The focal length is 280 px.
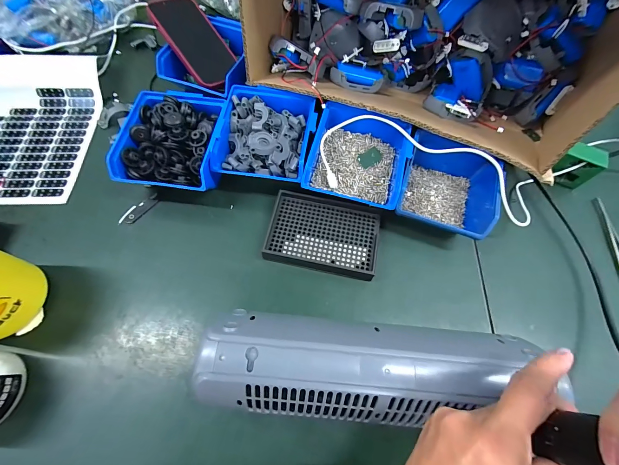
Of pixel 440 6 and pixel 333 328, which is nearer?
pixel 333 328

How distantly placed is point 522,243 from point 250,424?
0.389 meters

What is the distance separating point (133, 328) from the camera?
317 mm

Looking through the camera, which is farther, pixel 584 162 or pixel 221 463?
pixel 584 162

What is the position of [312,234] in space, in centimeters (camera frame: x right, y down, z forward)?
(0.4, 0.2, 35.5)

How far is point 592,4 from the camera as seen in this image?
348mm

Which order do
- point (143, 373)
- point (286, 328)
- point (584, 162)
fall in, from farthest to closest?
point (584, 162) > point (143, 373) > point (286, 328)

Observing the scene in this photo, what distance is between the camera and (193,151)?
36.7 centimetres

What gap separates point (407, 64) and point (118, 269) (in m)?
0.501

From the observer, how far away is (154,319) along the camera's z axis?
322 millimetres

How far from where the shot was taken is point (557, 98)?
1.258 ft

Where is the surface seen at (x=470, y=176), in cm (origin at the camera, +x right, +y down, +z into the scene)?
(22.5, -7.8, 39.9)

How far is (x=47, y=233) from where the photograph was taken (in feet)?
1.177

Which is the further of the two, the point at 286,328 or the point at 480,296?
the point at 480,296

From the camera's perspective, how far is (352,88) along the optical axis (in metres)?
0.405

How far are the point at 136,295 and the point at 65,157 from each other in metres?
0.253

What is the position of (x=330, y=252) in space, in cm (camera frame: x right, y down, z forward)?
(2.6, 2.4, 34.4)

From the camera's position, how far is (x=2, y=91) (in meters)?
0.488

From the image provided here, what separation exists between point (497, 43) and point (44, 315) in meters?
0.644

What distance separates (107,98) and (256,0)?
0.968 feet

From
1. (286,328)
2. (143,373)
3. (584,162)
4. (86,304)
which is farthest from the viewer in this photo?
(584,162)

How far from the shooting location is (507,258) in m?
0.361

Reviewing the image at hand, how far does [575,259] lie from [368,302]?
0.271m
